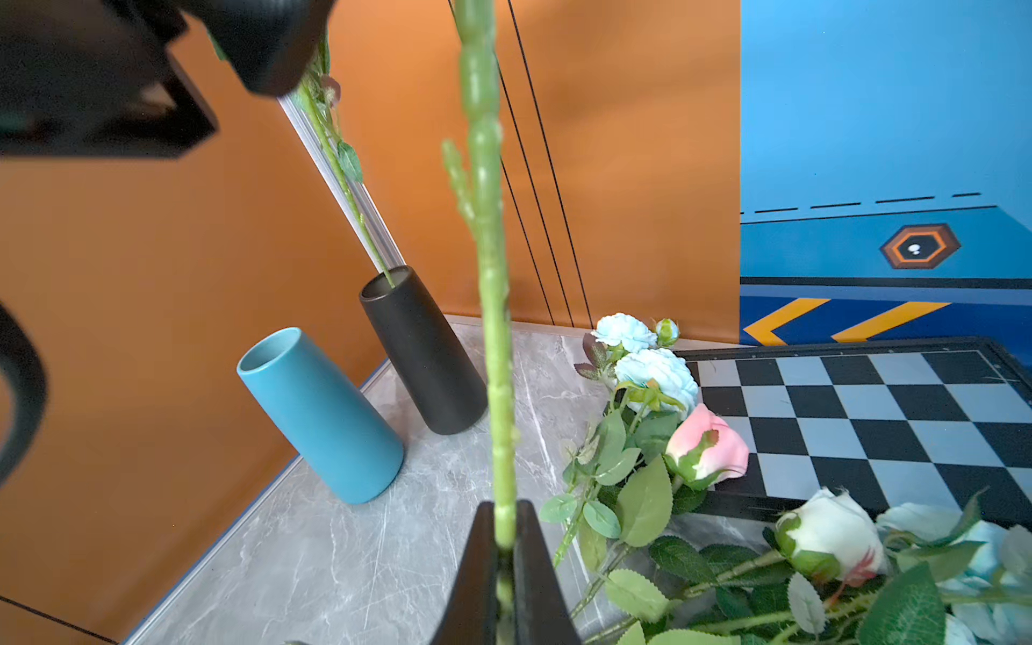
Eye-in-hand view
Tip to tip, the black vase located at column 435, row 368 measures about 0.216 m.
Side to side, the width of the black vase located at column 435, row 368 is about 0.080 m.
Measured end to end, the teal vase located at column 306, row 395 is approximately 0.220 m.
